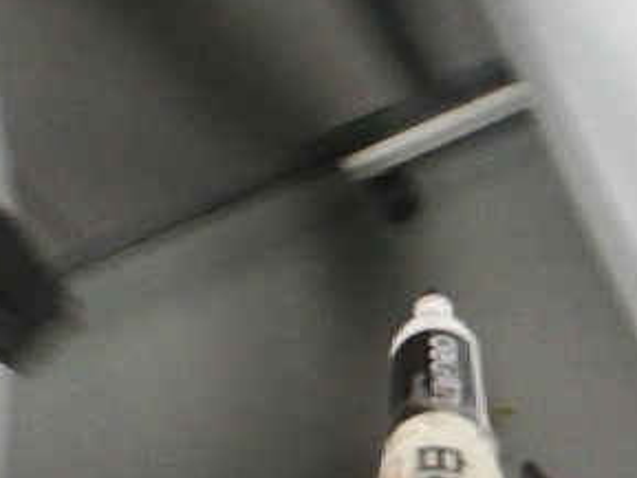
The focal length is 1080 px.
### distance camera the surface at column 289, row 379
~124.2 centimeters.

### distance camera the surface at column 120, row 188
~126.7 centimeters.

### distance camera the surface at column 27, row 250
~17.5 centimeters.

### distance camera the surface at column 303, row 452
~119.4 centimeters.

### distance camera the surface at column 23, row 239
~17.5 centimeters.

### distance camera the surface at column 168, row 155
~123.2 centimeters.

